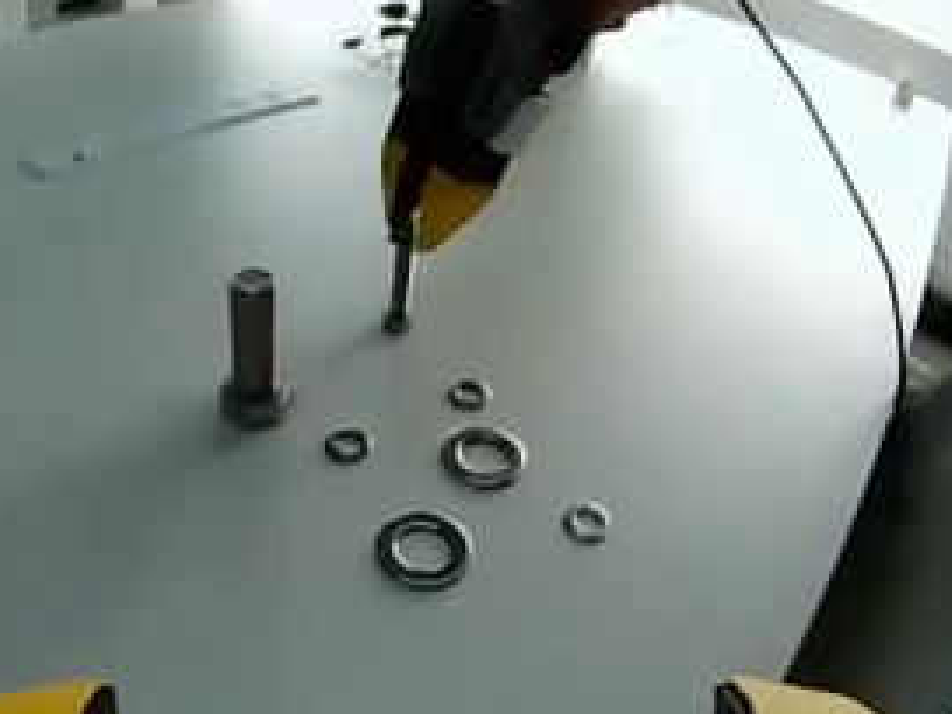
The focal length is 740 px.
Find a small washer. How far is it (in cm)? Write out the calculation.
Pixel: (418, 523)
Edges: (376, 551), (470, 551)
Span in pixels = 470 - 376 = 94 px
Actual span ≈ 3.6 cm
Distance = focal length × actual span / span in pixels = 740 × 3.6 / 94 = 28.3 cm
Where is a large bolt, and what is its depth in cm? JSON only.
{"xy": [257, 393], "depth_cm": 31.7}
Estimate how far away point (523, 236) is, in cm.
49.1
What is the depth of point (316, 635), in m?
0.24
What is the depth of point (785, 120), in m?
0.88
